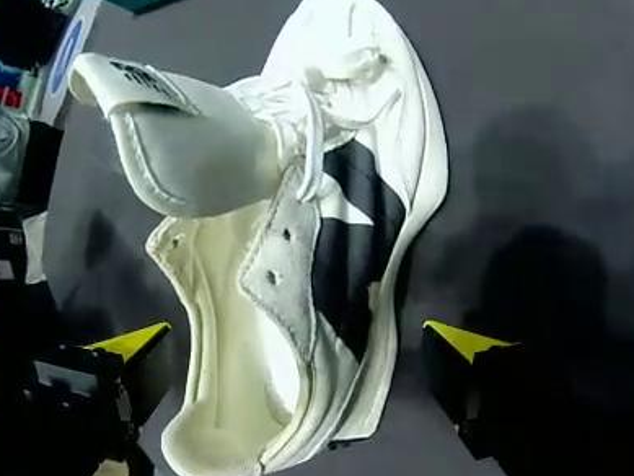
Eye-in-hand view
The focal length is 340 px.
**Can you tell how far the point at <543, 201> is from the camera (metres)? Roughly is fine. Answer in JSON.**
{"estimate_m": 0.15}

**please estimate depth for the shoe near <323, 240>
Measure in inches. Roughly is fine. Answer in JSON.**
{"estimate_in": 5}

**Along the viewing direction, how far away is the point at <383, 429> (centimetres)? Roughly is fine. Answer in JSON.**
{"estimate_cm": 20}

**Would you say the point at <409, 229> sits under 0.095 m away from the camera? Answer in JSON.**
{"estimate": false}

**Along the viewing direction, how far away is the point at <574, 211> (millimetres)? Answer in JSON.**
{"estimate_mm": 143}

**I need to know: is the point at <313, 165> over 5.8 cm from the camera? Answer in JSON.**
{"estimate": true}

